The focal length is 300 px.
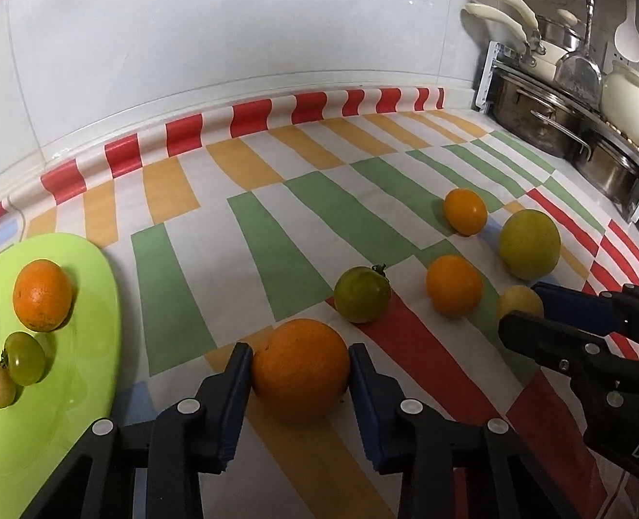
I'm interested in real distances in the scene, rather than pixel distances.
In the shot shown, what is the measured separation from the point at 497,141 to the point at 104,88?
499 millimetres

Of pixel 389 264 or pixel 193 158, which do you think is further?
pixel 193 158

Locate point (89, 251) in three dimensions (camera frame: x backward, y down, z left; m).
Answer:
(-0.147, -0.007, 0.145)

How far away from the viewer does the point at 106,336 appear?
112mm

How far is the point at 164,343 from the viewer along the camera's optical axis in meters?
0.132

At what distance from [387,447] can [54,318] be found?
0.559ft

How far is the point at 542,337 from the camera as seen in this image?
3.73 inches

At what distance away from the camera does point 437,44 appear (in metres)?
0.380

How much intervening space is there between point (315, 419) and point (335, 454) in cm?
2.0

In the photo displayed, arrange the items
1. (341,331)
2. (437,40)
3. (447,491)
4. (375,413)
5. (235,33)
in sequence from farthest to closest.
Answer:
(437,40)
(235,33)
(341,331)
(375,413)
(447,491)

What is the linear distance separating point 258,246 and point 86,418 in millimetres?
140

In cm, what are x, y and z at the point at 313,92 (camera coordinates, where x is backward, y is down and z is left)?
(-31.4, -19.9, 0.4)

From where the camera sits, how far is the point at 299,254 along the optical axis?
0.598 feet

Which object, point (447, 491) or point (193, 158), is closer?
point (447, 491)

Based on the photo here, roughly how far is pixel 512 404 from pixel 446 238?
0.125 metres

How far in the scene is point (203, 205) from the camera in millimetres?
212

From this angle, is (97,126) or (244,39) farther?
(244,39)

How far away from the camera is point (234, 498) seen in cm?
8.6

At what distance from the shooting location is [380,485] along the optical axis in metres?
0.095

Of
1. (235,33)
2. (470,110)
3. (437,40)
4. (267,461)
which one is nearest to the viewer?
(267,461)

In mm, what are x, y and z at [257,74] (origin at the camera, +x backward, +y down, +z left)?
(-286, -211, 66)

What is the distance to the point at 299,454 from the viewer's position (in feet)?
0.339

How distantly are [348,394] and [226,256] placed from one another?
109 mm
